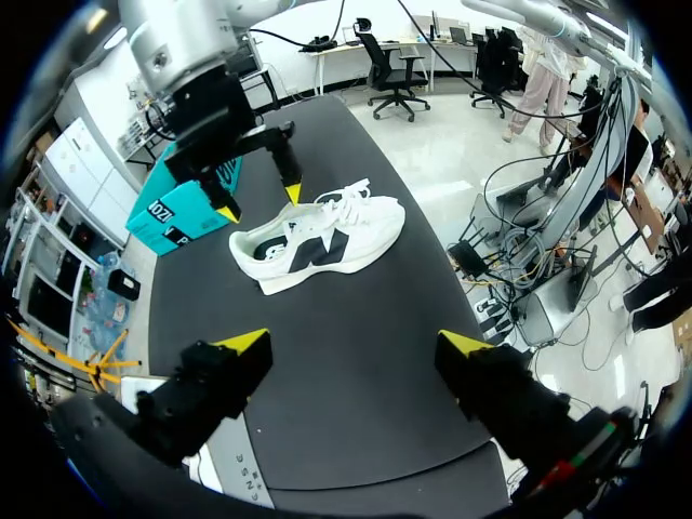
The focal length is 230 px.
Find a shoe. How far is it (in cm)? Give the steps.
Pixel: (340, 233)
Opposite edges: (309, 204), (330, 270)
Size in the image = √((330 − 309)² + (270 − 204)²) = 69 px
True size ≈ 11.1 cm
Distance = focal length × true size / size in the image = 230 × 11.1 / 69 = 37.0 cm
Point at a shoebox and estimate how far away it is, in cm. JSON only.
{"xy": [171, 213], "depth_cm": 39.8}
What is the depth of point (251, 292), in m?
0.394
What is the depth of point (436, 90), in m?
2.348
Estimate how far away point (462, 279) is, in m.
0.986
